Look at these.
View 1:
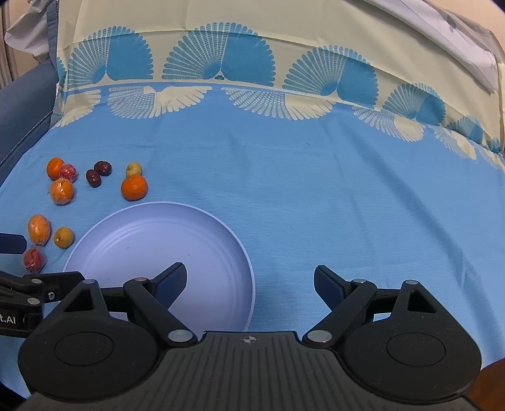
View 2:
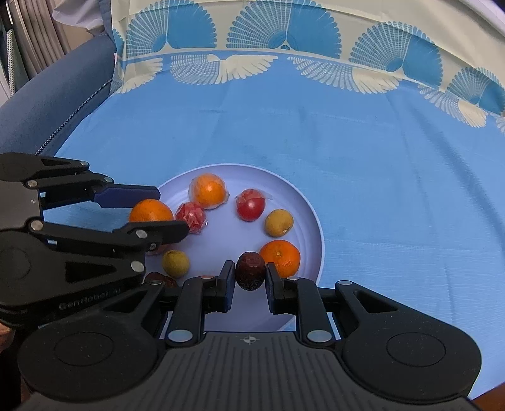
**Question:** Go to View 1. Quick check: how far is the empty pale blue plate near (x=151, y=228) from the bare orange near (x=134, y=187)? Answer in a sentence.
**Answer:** The real-world distance between the empty pale blue plate near (x=151, y=228) and the bare orange near (x=134, y=187) is approximately 2.7 inches.

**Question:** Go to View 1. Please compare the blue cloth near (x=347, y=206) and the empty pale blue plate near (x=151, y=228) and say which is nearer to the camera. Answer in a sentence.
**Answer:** In the depth comparison of the blue cloth near (x=347, y=206) and the empty pale blue plate near (x=151, y=228), the closer one is the empty pale blue plate.

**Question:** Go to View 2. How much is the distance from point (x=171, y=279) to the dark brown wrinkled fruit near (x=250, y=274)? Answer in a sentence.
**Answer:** The dark brown wrinkled fruit near (x=250, y=274) lies at a distance from point (x=171, y=279) of about 4.1 inches.

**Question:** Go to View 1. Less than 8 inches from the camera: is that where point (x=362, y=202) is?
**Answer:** no

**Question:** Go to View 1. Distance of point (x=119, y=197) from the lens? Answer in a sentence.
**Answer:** Point (x=119, y=197) has a depth from the camera of 11.5 inches.

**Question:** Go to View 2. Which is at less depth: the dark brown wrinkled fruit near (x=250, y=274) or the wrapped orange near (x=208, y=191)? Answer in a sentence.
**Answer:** Of the two, the dark brown wrinkled fruit near (x=250, y=274) and the wrapped orange near (x=208, y=191), the one nearest the camera is the dark brown wrinkled fruit.

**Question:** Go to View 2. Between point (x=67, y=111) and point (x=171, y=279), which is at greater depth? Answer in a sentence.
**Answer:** Of the pair point (x=67, y=111) and point (x=171, y=279), the one farther out is point (x=67, y=111).

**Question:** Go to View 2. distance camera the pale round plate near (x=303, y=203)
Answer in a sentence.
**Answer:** The z-distance from the camera to the pale round plate near (x=303, y=203) is 8.9 inches.

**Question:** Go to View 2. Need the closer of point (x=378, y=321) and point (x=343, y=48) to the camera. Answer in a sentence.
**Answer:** Of point (x=378, y=321) and point (x=343, y=48), nearest the camera position is point (x=378, y=321).

